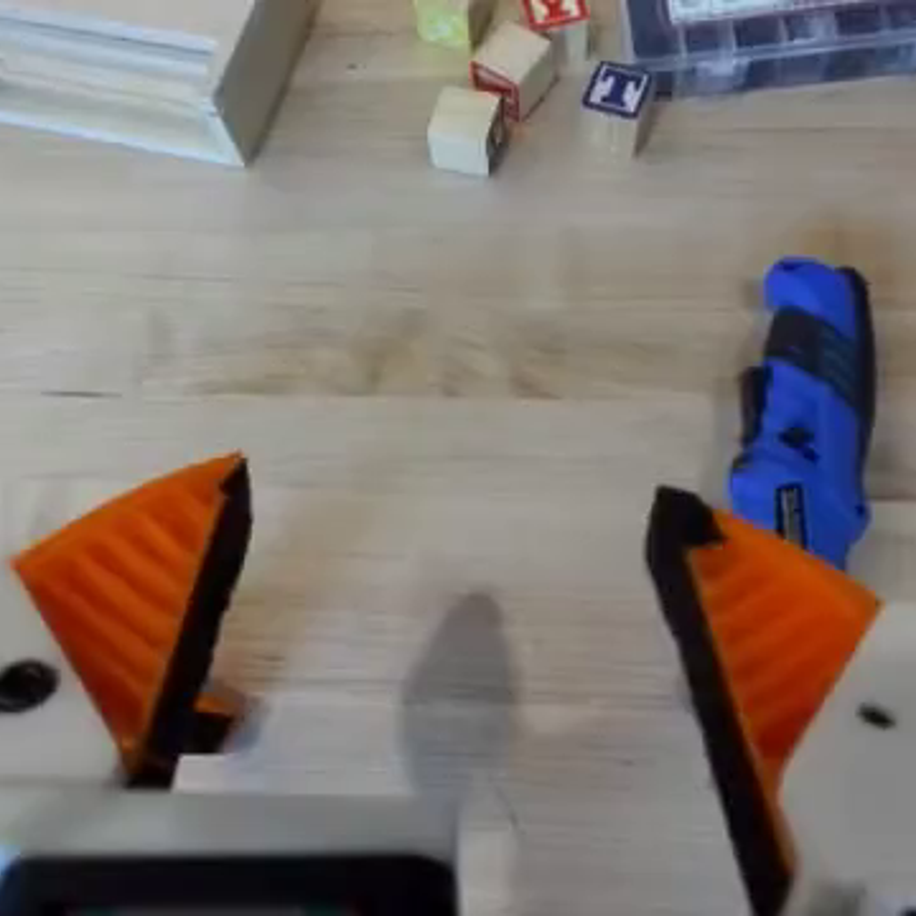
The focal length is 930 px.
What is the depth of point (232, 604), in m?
0.42
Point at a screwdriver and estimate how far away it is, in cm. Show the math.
Pixel: (805, 408)
Endpoints: (741, 400), (871, 420)
Apparent span = sqrt((871 - 741)^2 + (420 - 400)^2) = 132 px
Physical span: about 5.2 cm
Depth = focal length * physical span / apparent span = 930 * 5.2 / 132 = 36.6 cm
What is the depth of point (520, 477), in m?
0.42
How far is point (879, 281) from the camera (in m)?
0.43
